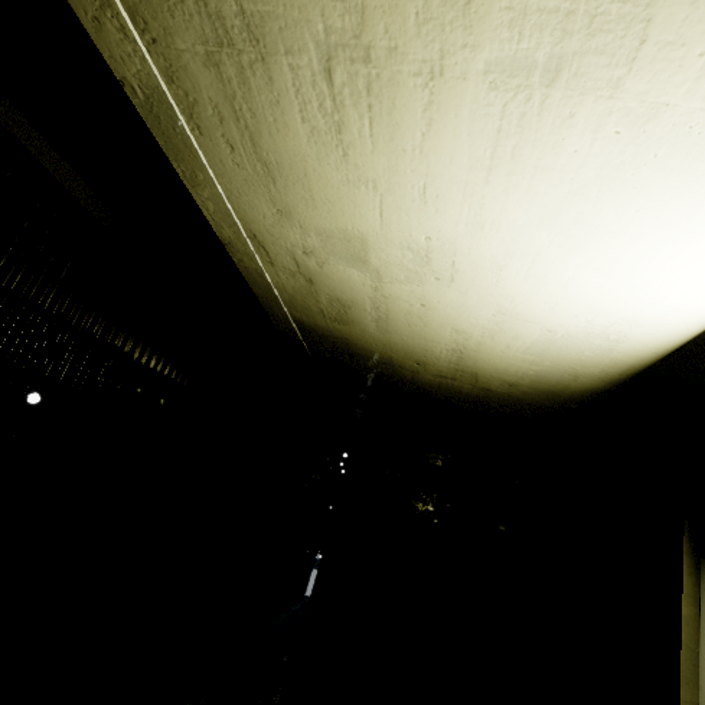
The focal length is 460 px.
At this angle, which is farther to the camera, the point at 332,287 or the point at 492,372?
the point at 492,372

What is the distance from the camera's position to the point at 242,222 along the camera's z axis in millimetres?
3444

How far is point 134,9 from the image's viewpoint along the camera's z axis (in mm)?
2016

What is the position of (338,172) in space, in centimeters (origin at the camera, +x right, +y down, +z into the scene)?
(-7, -104, 262)

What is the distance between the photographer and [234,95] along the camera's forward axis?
2313mm

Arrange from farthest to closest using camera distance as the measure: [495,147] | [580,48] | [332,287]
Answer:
[332,287], [495,147], [580,48]

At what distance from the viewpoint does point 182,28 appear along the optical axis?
203 centimetres

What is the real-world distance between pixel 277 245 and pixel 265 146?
1.08 m

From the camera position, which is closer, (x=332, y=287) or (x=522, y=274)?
(x=522, y=274)

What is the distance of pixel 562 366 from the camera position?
4.21 meters

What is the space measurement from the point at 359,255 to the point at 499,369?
2.16 meters

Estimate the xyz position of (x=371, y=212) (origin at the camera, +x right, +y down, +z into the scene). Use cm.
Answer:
(13, -89, 288)

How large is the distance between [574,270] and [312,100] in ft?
6.05

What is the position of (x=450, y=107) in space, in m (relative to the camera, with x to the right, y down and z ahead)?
(0.44, -1.09, 2.00)

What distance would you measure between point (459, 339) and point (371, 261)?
1341 millimetres

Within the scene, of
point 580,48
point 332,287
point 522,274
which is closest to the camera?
point 580,48

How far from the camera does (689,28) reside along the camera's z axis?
1.45m

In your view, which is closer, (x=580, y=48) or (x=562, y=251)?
(x=580, y=48)

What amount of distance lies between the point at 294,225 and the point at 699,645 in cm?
408

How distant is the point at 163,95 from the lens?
2.44 m

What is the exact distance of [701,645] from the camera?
3155 mm

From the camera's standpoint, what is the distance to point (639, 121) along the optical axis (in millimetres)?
1805

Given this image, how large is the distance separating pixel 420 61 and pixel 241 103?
982 mm
